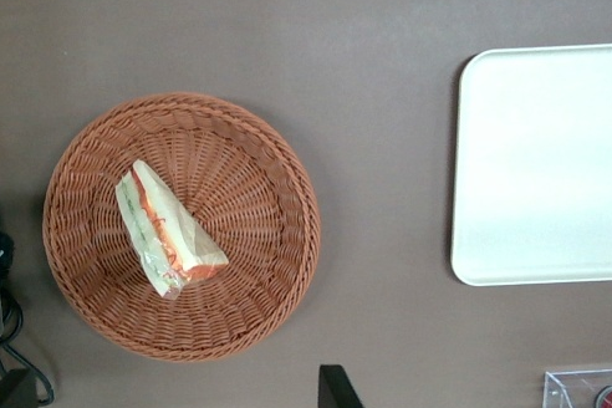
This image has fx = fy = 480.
Q1. Scanning this image right to left, as in Arabic, would you reach the sandwich after or before the centre?
A1. after

Q2. After a pan to centre the sandwich that stops halfway, on which side of centre does the sandwich remain, right or left?
A2. left

